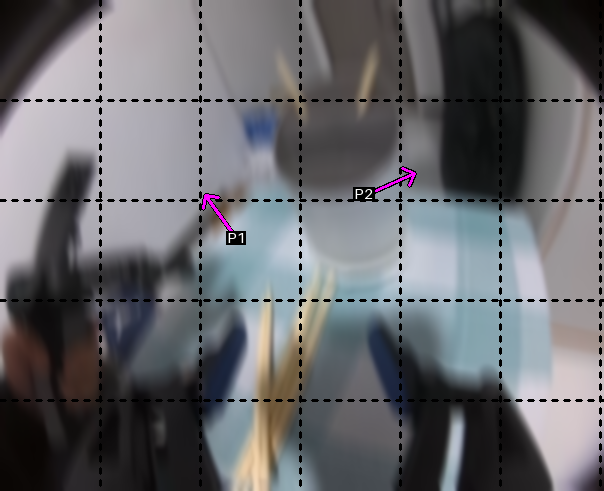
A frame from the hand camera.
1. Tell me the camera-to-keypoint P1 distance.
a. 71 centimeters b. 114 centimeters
b. 114 centimeters
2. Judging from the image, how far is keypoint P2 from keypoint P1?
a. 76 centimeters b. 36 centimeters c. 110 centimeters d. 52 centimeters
c. 110 centimeters
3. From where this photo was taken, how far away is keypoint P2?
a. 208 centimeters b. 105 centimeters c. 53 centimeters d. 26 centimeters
b. 105 centimeters
